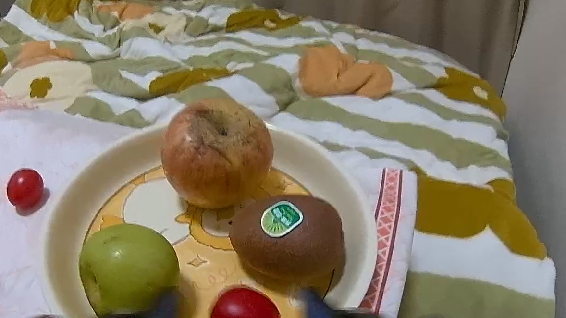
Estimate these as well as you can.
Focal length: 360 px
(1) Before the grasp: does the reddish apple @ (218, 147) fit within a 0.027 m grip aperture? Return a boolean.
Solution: false
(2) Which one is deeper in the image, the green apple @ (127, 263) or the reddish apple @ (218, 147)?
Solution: the reddish apple
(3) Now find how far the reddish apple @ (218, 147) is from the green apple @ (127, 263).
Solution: 0.085 m
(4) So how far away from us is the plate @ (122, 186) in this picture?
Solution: 0.258 m
